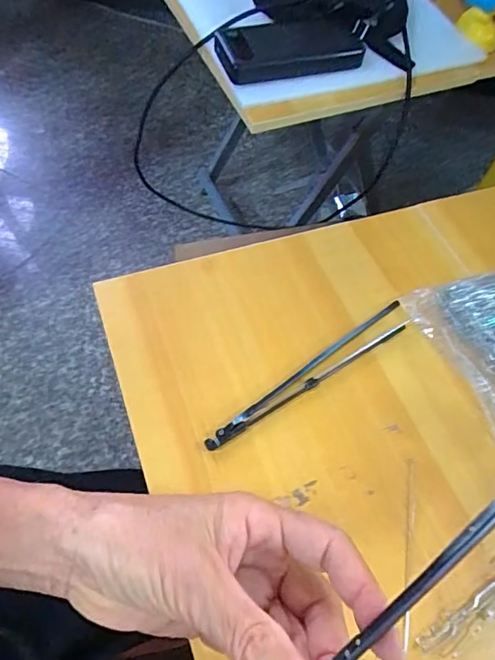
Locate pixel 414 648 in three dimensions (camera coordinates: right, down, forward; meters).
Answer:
(0.091, 0.174, 0.277)

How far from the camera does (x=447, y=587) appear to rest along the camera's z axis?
0.959ft

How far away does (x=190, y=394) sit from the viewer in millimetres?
344

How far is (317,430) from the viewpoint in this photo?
33.8 cm

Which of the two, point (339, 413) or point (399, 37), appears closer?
point (339, 413)

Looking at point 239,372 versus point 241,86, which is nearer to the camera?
point 239,372

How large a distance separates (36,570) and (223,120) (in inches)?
49.46

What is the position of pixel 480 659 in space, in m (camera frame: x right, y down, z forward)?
(0.126, 0.178, 0.275)

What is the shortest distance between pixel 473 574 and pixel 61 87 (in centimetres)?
141.9

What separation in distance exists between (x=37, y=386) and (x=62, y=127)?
2.335ft

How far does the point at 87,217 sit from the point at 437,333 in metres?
0.921

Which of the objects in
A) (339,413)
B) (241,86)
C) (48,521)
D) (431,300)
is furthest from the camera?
(241,86)

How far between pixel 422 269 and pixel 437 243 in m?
0.031

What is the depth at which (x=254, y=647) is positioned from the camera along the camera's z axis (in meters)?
0.189

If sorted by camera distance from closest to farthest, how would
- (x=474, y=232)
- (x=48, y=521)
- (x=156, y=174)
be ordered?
1. (x=48, y=521)
2. (x=474, y=232)
3. (x=156, y=174)

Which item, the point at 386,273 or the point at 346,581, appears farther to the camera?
the point at 386,273

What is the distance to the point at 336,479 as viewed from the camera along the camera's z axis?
0.321 m

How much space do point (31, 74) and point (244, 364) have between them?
1315 millimetres

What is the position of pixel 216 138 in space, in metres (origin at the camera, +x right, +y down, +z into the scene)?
(-0.079, -0.484, 1.244)

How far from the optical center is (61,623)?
0.368m

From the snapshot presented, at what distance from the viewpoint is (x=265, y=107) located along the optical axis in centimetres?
51.7

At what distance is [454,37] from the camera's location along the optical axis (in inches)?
23.88

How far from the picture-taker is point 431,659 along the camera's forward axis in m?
0.273
